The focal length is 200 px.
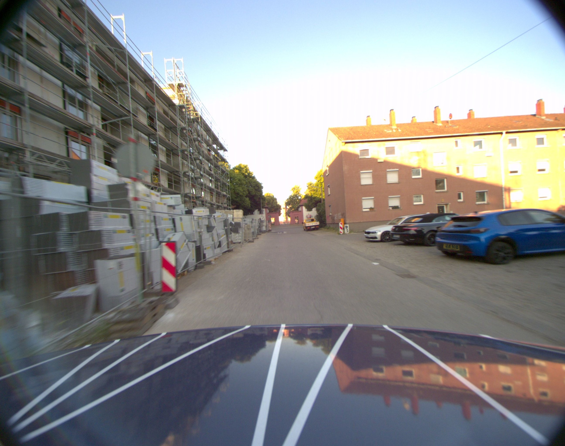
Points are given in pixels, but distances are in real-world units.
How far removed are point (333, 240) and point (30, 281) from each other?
592 inches

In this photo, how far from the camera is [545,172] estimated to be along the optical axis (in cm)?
2074

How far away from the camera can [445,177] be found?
20.5 meters

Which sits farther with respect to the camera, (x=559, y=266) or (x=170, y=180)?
(x=170, y=180)

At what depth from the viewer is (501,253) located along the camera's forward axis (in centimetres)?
531

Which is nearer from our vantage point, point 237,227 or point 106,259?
point 106,259

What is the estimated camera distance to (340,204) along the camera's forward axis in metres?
22.3

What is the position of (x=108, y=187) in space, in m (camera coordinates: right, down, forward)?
(-5.19, -1.10, 5.87)

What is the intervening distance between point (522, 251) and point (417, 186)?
17621 millimetres

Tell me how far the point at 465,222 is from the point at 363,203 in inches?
593

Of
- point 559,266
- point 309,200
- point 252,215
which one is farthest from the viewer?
point 252,215

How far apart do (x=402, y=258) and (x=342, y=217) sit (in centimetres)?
1441

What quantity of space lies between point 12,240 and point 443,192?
27.8 meters

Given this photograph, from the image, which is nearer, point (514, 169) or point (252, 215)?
point (514, 169)

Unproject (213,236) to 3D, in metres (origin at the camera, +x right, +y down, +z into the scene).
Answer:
(-3.30, 0.53, 9.39)

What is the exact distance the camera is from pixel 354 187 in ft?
67.1

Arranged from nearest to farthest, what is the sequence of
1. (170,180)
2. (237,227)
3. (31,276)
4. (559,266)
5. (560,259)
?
(31,276) < (559,266) < (560,259) < (237,227) < (170,180)

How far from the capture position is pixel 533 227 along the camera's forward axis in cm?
531

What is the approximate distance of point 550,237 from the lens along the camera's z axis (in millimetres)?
5251

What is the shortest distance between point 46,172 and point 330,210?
82.7ft

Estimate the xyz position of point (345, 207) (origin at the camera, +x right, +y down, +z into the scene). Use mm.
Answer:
(6407, -1868, 20608)

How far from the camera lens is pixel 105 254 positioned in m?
4.23

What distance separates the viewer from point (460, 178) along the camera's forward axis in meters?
20.5
